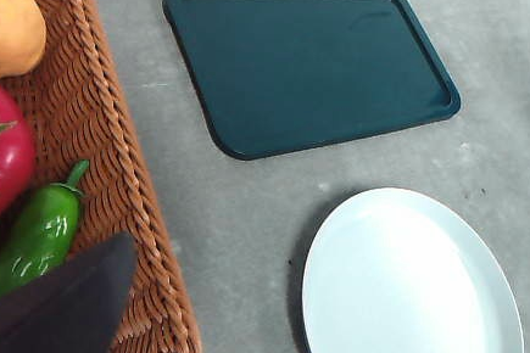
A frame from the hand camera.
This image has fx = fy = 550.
Is there more horizontal room between the tomato at <0, 147> and the left edge of the photo than between it and the right edge?
A. no
B. yes
A.
To retreat from the tomato at <0, 147>, should a gripper at the image's centre head right or left in the picture?
A. right
B. left
A.
